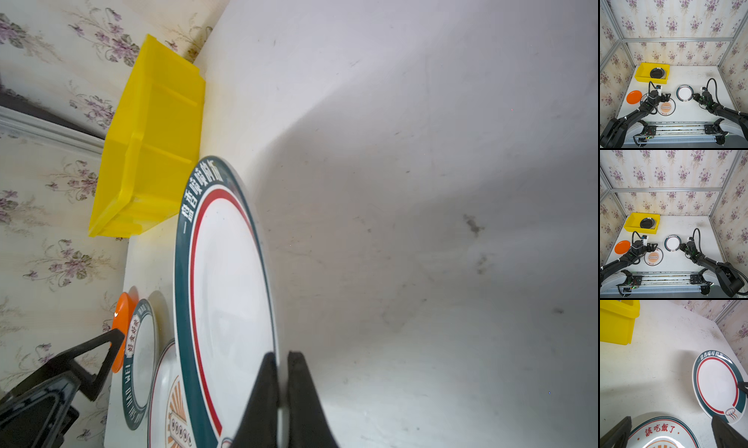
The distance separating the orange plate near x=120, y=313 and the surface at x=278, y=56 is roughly 57.3 centimetres.
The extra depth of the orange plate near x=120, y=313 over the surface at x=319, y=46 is 29.8 centimetres.
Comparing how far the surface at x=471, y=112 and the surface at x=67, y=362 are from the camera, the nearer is the surface at x=471, y=112.
